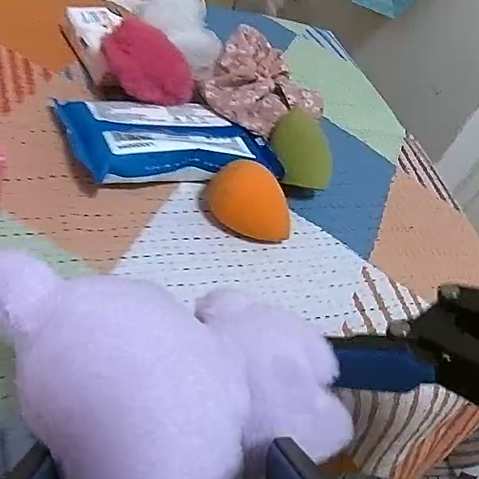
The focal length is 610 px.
Input: Is the orange sponge located at <246, 199> too wide to go between the gripper's fingers at their full opening of 100mm?
A) Yes
B) No
Output: B
Input: Moving the blue wipes pack located at <121, 141> horizontally to reach the green sponge located at <301, 145>: right or left?
A) right
B) left
Output: A
Input: Getting the green sponge located at <301, 145> to the purple plush toy located at <156, 408> means moving it which way on screen, right or left?
A) right
B) left
Output: B
Input: Image-space vertical direction of the purple plush toy located at <156, 408> relative to the green sponge located at <301, 145>: up or down?
A) down
B) up
Output: A
Input: Relative to the blue wipes pack located at <121, 141>, which way is the orange sponge located at <246, 199> in the photo: right or left?
A) left
B) right
Output: B
Input: To be at the purple plush toy located at <156, 408>, must the blue wipes pack located at <121, 141> go farther from the camera or closer to it?
A) farther
B) closer
Output: B
Input: Which direction in the image, down or up, should the purple plush toy located at <156, 408> be moved toward the blue wipes pack located at <121, 141>?
A) up
B) down
Output: A
